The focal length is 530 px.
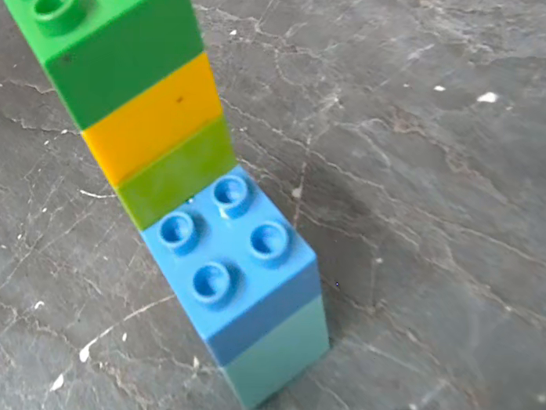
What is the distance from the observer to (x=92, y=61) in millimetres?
93

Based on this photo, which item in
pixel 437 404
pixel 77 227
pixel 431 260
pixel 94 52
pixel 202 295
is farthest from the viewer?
pixel 77 227

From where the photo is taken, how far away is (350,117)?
213 millimetres

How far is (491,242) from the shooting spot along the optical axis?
0.599 feet

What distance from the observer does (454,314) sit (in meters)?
0.17

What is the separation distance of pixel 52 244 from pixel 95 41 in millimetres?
131

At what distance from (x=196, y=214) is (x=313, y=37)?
13.6 cm

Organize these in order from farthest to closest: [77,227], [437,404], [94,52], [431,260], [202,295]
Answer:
[77,227], [431,260], [437,404], [202,295], [94,52]

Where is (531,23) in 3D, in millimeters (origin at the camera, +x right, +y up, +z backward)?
(98, 68, -225)

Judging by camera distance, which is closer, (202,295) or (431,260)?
(202,295)

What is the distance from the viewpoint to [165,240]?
0.13 meters

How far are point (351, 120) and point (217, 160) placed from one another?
95 millimetres

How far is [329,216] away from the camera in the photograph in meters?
0.19

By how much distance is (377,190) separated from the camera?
0.20m

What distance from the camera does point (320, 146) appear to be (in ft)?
0.69

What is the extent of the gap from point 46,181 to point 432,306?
0.16 metres

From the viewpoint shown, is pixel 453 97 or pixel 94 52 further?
pixel 453 97

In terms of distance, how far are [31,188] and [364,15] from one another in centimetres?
16.5

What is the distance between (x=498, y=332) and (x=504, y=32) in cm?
11.5

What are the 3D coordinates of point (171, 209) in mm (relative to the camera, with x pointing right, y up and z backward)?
(-27, -1, -133)

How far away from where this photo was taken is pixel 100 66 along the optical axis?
0.310ft

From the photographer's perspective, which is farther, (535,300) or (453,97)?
(453,97)

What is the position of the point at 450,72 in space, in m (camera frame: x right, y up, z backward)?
(0.066, 0.049, -0.218)
